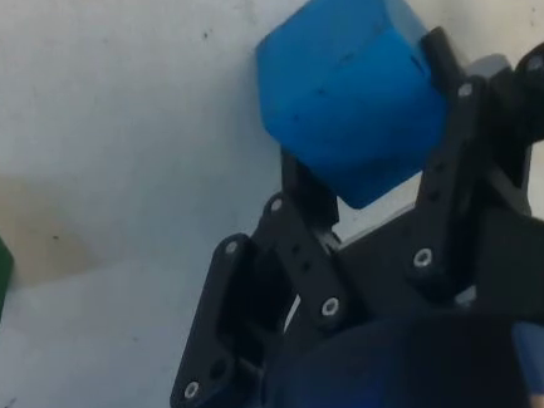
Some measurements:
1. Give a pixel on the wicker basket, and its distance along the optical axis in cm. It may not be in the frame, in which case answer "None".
None
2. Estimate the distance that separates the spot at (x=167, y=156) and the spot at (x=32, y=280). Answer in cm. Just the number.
8.8
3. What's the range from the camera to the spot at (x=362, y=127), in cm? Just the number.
22.7
